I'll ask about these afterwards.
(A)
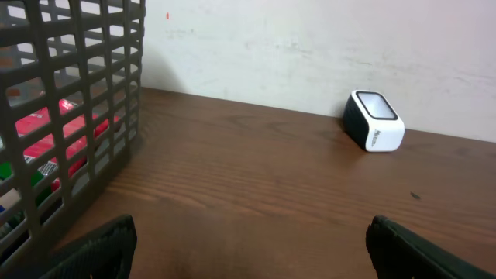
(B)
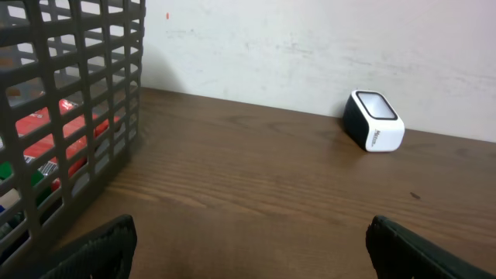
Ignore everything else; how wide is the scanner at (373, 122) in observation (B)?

Around 5.4 inches.

